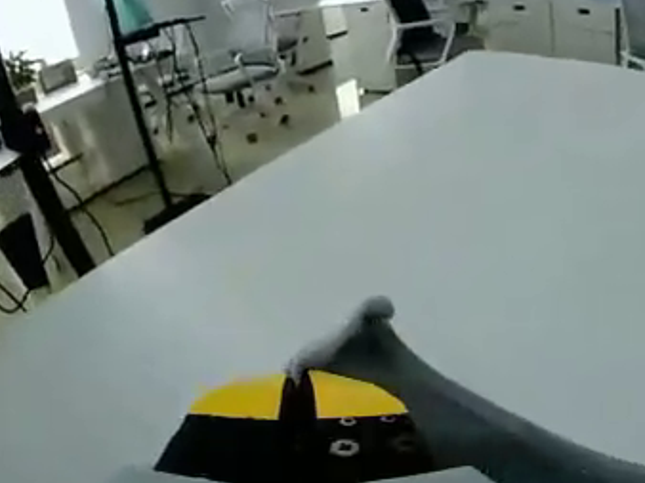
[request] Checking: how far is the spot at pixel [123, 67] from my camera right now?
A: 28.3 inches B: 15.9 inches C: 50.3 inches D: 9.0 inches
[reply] C
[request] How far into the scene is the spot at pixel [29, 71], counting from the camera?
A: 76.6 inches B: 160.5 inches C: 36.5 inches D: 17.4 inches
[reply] A
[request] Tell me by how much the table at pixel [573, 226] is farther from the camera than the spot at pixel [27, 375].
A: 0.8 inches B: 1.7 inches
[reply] B
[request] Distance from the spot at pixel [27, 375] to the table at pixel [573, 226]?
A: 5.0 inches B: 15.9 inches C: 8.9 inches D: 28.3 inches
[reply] B
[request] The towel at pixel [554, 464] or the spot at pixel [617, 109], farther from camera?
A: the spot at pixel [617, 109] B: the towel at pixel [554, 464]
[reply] A
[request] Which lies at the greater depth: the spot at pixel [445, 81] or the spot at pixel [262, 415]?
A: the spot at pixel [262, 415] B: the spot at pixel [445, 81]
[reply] B
